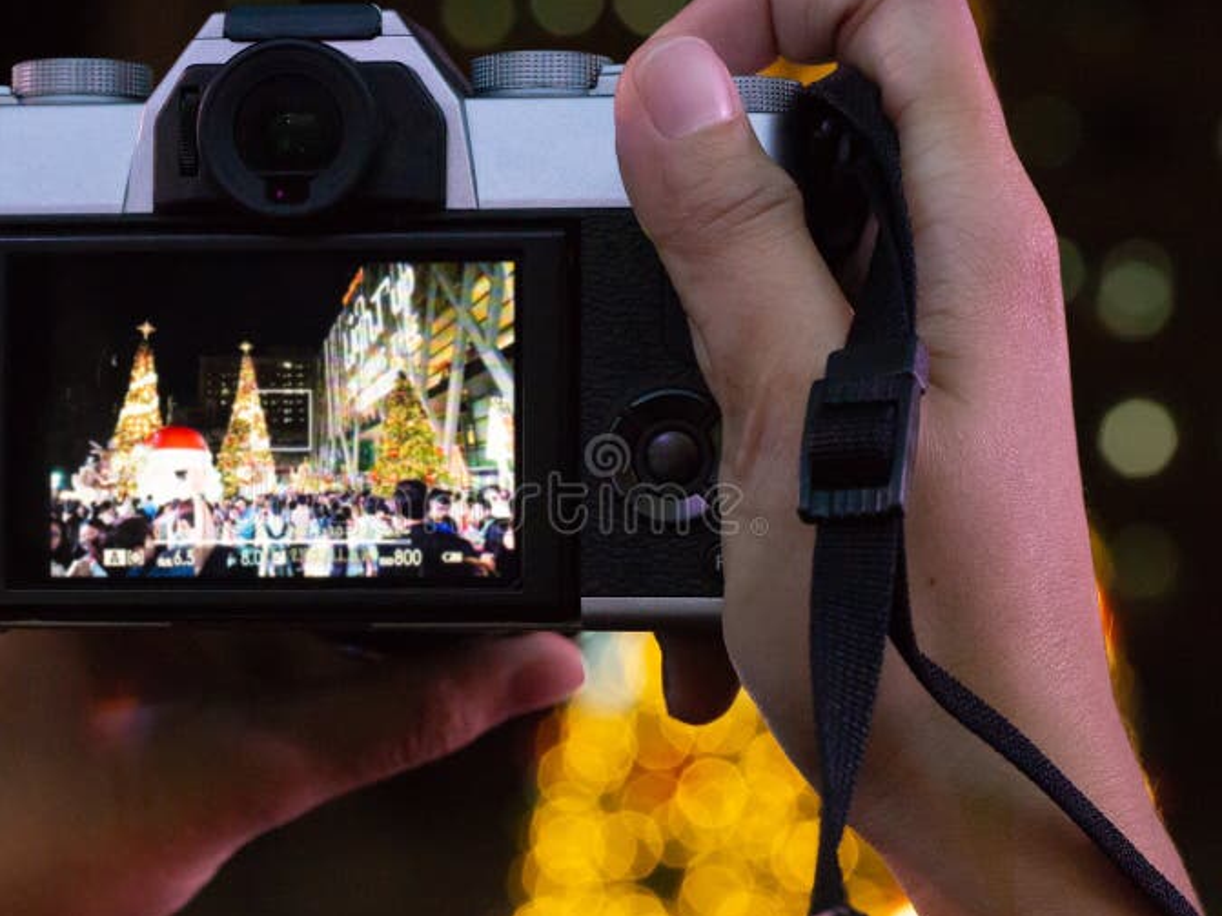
Operator: What's the depth to the strap buckle located at (862, 430)?
Robot: I'd estimate 29.8 cm.
Operator: Any idea how wide the strap buckle located at (862, 430) is?
Robot: Looks like 1.3 cm.
Operator: how far apart the camera control dial located at (82, 79) and the strap buckle located at (862, 430)
Robot: Best guess: 12.5 cm.
Operator: Determine the length of the camera control dial located at (82, 79).
Robot: About 2.0 cm, I think.
Operator: Please estimate the real-world length of the strap buckle located at (862, 430), taking its longest visible dimension.
Robot: around 2.2 cm
Operator: Checking: how far is the camera from my camera right now?
Robot: The depth is 34.5 cm.
